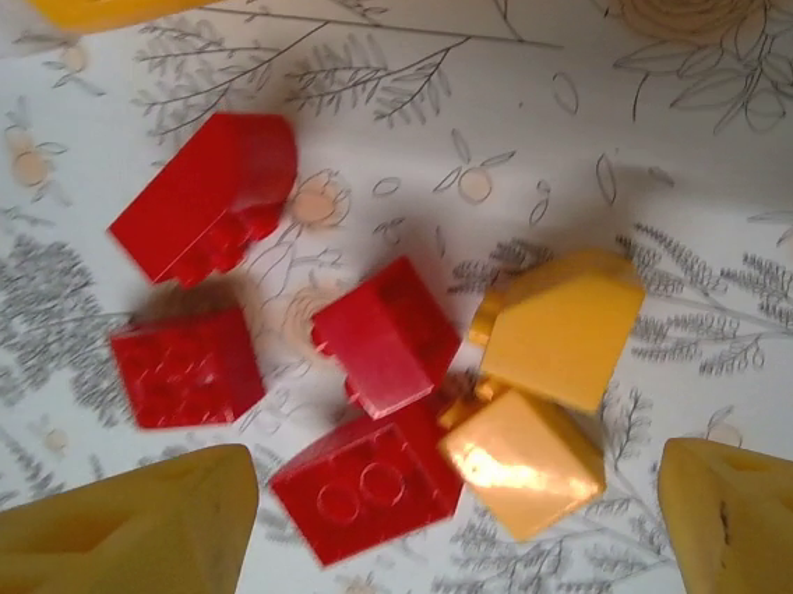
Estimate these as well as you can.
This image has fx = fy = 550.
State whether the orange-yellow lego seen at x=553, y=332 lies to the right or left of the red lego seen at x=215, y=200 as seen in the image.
right
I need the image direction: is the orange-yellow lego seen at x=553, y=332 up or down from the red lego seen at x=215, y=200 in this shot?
down
